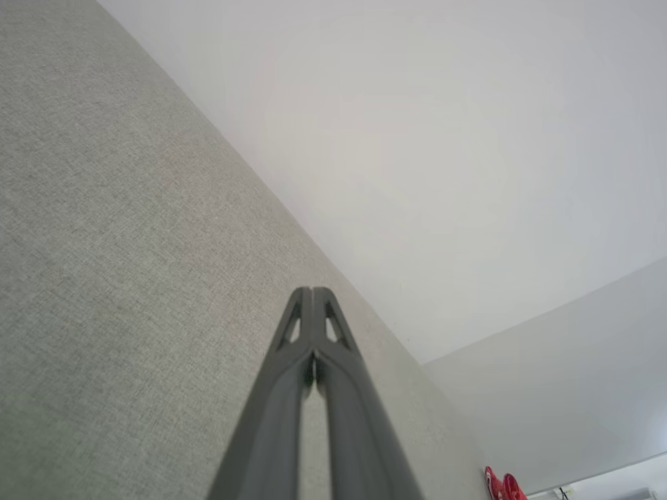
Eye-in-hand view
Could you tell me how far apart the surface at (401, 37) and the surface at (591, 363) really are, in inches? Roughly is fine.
The distance is about 33 inches.
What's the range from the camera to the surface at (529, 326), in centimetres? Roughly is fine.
Somewhere near 80 centimetres.
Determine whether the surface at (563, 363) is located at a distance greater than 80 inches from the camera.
No.
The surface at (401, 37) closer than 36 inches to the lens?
Yes.
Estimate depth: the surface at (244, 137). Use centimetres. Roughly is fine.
It's about 59 centimetres away.
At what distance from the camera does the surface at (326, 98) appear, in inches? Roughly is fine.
The surface at (326, 98) sits about 22 inches away.
